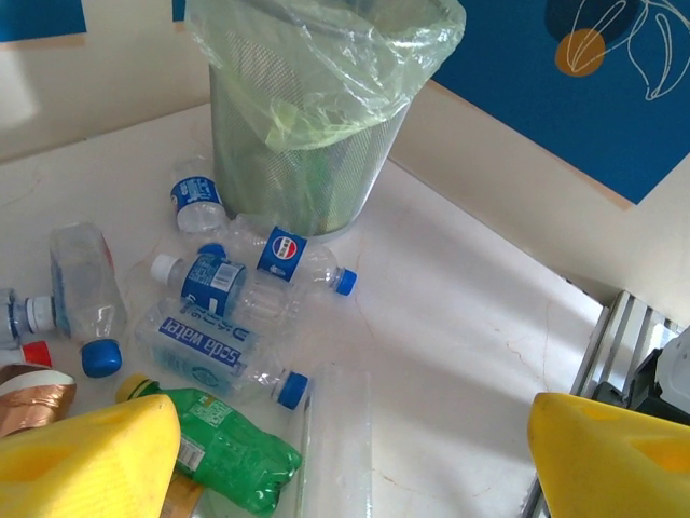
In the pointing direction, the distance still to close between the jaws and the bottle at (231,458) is 15.5 centimetres.
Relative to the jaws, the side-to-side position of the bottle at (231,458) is 9.0 centimetres to the left.
